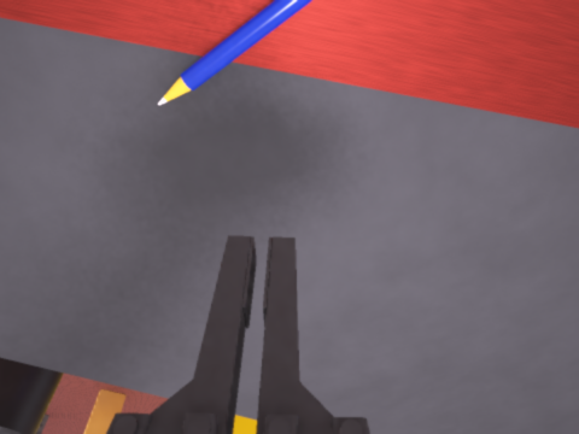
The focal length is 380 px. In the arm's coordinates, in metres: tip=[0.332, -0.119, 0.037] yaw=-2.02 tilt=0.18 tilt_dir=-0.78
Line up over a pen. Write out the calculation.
Pen: pixel (234, 46)
Where the gripper would land: (269, 95)
Offset right in the image ≈ -0.017 m
Offset up in the image ≈ 0.030 m
Image right, in the arm's axes = (cos(yaw), sin(yaw)) = (cos(-2.02), sin(-2.02)) = (-0.434, -0.901)
Image up, in the arm's axes = (-sin(yaw), cos(yaw)) = (0.901, -0.434)
Move = offset right × image right + offset up × image up = -0.017 × (-0.434, -0.901) + 0.030 × (0.901, -0.434) = (0.034, 0.002) m
New position = tip + move = (0.332, -0.119) + (0.034, 0.002) = (0.366, -0.117) m
Distance to move = √(0.034² + 0.002²) = 0.034 m
Lined up before moving (within 0.02 m)? 0.034 ≥ 0.02, so no
